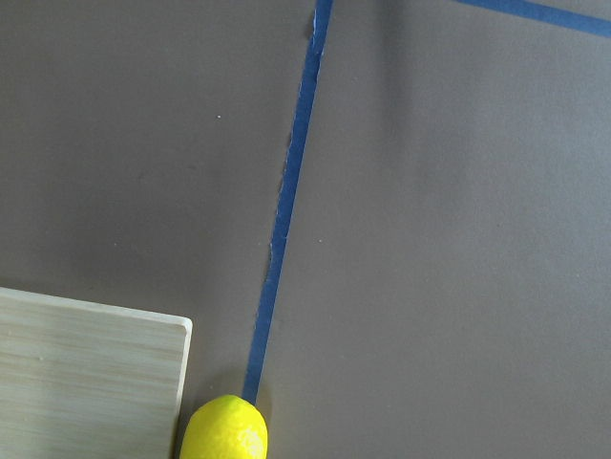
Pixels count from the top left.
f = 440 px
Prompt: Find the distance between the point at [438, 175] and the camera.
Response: 292 mm

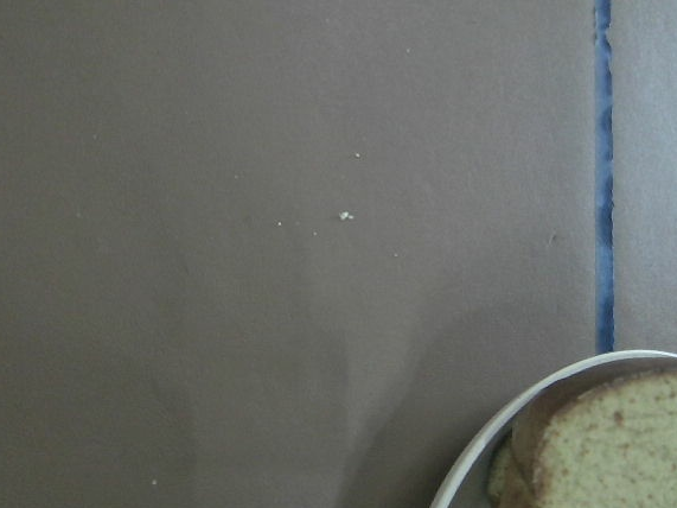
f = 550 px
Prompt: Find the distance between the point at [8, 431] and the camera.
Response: 168 mm

